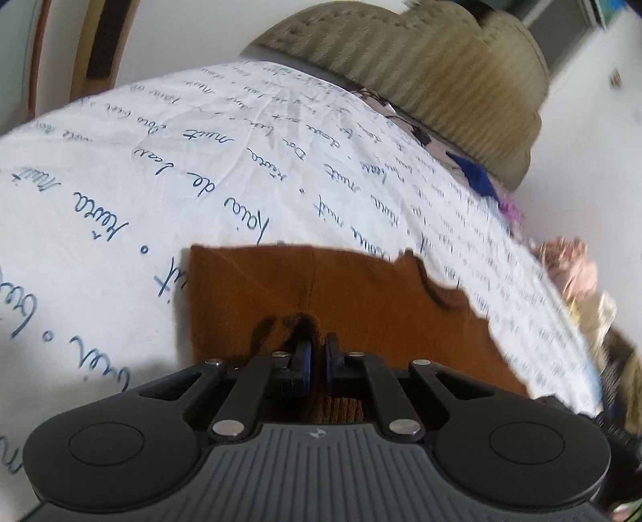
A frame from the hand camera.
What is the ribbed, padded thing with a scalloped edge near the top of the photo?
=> It looks like a padded headboard.
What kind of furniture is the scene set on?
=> The scene is set on a bed.
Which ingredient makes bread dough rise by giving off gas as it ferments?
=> Yeast
Kindly provide the distance between the white sheet seen at (119,180) and the small brown knit garment seen at (322,288).
=> A straight line from the white sheet seen at (119,180) to the small brown knit garment seen at (322,288) would be 153 mm long.
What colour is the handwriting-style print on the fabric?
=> The print is blue.
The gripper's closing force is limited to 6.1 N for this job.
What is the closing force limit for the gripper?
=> The closing force limit is 6.1 N.
